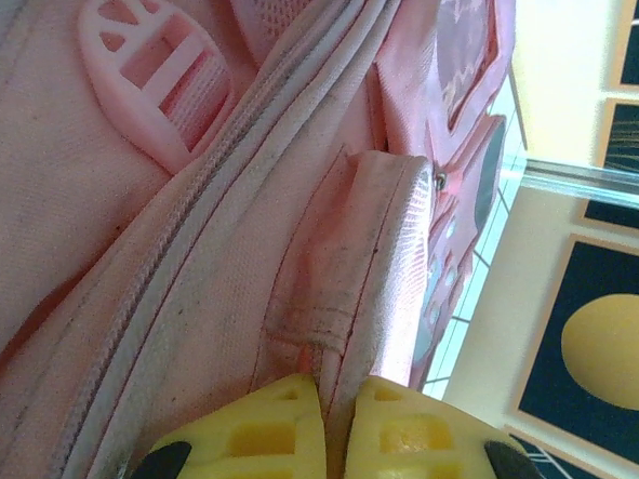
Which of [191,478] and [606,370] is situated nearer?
[191,478]

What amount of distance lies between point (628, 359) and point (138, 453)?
0.814 m

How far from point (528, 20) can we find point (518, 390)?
58.1cm

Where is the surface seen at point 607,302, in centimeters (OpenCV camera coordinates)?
(47.7, 10.4, 70.5)

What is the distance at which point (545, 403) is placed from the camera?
70.9 cm

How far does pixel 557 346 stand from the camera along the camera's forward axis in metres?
0.721

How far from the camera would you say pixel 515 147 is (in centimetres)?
64.5

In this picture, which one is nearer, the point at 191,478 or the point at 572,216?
the point at 191,478

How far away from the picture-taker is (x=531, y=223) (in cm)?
78.2

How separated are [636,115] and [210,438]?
0.664m

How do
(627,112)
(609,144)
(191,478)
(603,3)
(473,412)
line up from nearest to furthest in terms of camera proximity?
(191,478) < (603,3) < (627,112) < (609,144) < (473,412)

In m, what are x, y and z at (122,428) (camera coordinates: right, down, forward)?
(-0.031, 0.030, 0.066)

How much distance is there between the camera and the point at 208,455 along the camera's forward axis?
6.0 cm

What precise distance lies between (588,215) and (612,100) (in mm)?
276

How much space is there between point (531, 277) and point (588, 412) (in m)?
0.231

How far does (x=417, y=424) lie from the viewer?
7.1 cm

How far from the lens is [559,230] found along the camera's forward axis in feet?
2.491

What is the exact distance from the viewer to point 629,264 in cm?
70.3

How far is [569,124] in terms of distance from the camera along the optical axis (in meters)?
0.617

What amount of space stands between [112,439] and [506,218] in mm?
763

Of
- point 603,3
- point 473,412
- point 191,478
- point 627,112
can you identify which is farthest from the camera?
point 473,412

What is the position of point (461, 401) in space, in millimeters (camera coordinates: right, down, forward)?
(254, 291, 763)

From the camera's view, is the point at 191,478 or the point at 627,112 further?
the point at 627,112
